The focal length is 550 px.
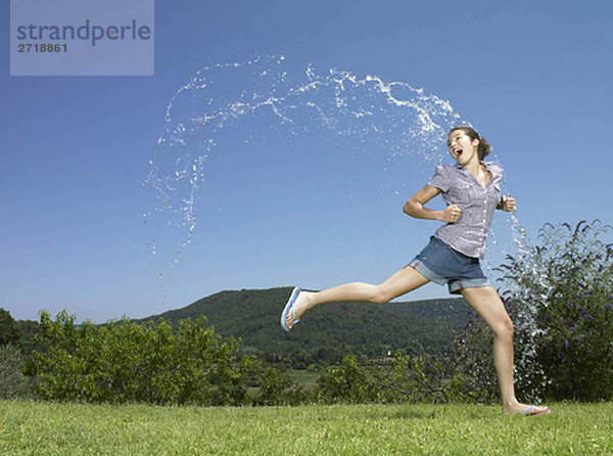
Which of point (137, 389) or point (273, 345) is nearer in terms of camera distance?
point (137, 389)

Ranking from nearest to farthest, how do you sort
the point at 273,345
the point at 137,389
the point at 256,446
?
the point at 256,446 < the point at 137,389 < the point at 273,345

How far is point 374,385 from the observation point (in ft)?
28.2

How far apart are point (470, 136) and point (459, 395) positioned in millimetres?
4285

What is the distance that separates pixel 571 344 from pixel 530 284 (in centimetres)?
81

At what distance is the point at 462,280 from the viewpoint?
4340 millimetres

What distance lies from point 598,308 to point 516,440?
11.9 ft

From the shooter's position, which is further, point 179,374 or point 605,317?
point 179,374

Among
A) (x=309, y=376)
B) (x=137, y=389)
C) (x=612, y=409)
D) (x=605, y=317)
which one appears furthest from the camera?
(x=309, y=376)

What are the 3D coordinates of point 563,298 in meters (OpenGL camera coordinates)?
(3.00, -0.82, -6.37)

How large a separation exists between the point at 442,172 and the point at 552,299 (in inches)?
117

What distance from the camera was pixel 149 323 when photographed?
7941 mm

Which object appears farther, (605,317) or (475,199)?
(605,317)

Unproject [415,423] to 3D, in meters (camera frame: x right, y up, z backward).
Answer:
(0.83, -1.49, -4.15)

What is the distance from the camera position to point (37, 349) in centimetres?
862

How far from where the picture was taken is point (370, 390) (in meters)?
8.74

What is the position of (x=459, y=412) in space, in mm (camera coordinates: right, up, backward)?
(1418, -1712, -5062)

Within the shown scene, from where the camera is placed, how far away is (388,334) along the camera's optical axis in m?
10.3

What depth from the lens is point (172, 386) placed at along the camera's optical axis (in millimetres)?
7578

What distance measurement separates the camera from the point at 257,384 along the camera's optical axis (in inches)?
359

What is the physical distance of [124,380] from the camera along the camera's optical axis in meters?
7.60

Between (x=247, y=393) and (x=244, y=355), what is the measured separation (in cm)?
61

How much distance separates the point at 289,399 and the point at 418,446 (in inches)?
247
